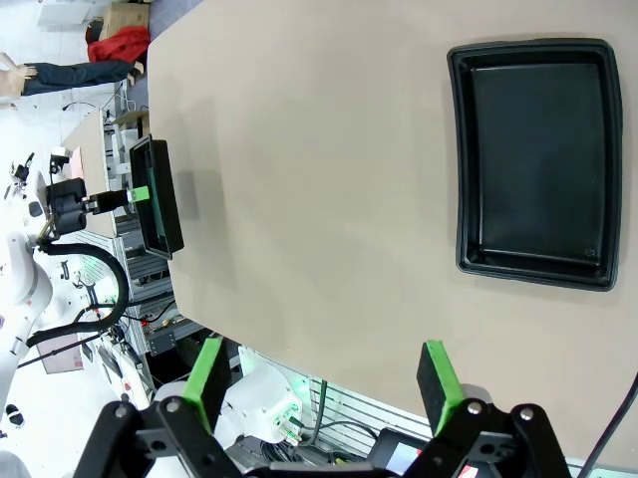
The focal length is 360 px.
Please tell me the depth of the empty tray at pixel 533,274 as seen from the camera.
25.0 cm
Estimate the distance from the camera to the surface at 52,215.
45.7 cm
Estimate depth: the surface at 135,358.
159.6 cm
Is the gap between the camera and the surface at 331,107 smaller than 23 cm?
no
Which one is farther, camera-wise: the surface at 110,231 or the surface at 338,150?
the surface at 110,231
Tell me if the surface at 240,84 is nearer to the camera than 20 cm.
no
